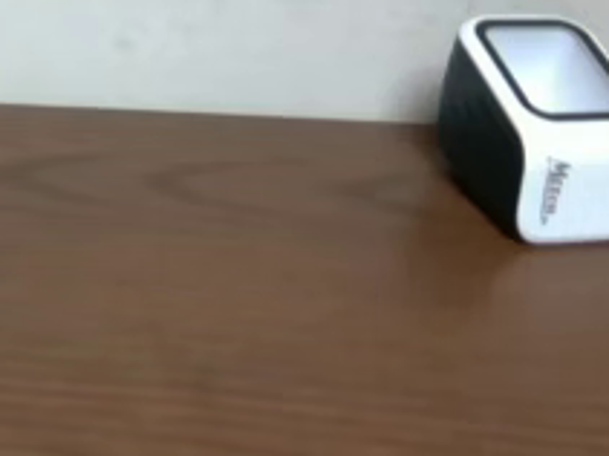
Between pixel (217, 243) and pixel (405, 128), the one that lies farther from the camera is pixel (405, 128).
Looking at pixel (523, 290) and pixel (457, 151), the one further back is pixel (457, 151).
Of pixel (339, 24) and pixel (99, 217), the one in front from the camera's view is pixel (99, 217).
From the lens, pixel (532, 30) is about 57 cm away.
The estimated distance from pixel (99, 217) to pixel (532, 30) is 27 cm.
As the crow flies, pixel (523, 290) to pixel (339, 24) is 22 cm.
